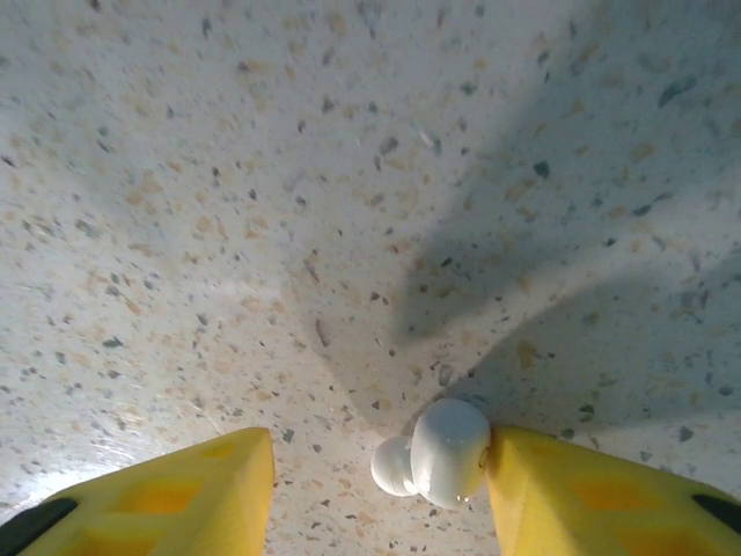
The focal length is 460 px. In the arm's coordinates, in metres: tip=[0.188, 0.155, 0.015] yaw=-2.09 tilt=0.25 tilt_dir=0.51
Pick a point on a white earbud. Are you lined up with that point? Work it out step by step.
White earbud: at (438, 463)
Spot straight below the gripper: (385, 429)
Offset right in the image ≈ 0.012 m
Offset up in the image ≈ 0.001 m
Image right, in the arm's axes = (cos(yaw), sin(yaw)) = (cos(-2.09), sin(-2.09)) = (-0.496, -0.868)
Image up, in the arm's axes = (-sin(yaw), cos(yaw)) = (0.868, -0.496)
Move = offset right × image right + offset up × image up = 0.012 × (-0.496, -0.868) + 0.001 × (0.868, -0.496) = (-0.005, -0.011) m
New position = tip + move = (0.188, 0.155) + (-0.005, -0.011) = (0.183, 0.144) m
Length of the move = √((-0.005)² + (-0.011)²) = 0.012 m
Lined up (within 0.02 m)? 0.012 < 0.02, so yes
